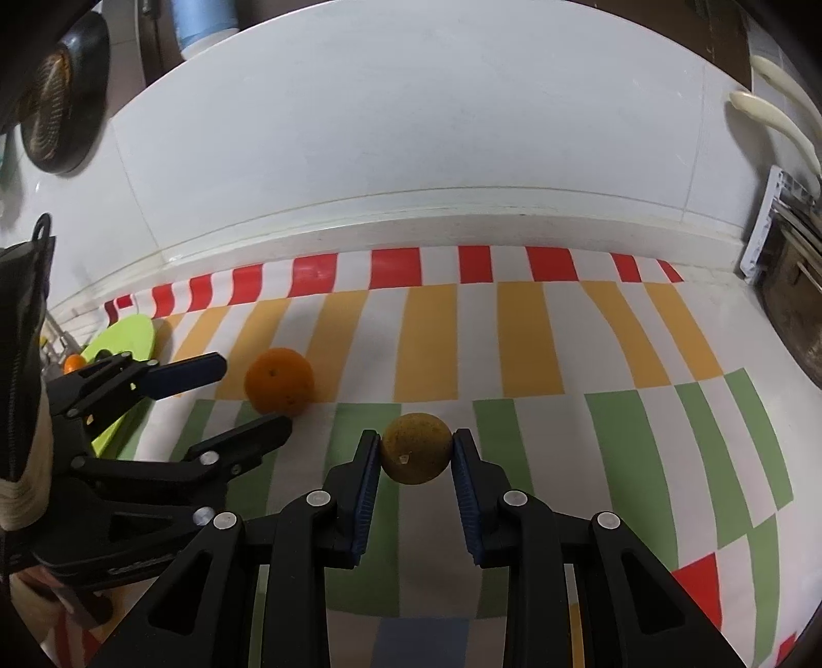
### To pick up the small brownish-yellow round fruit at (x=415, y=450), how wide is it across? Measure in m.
0.026 meters

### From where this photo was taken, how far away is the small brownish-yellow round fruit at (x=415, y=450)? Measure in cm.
10.7 centimeters

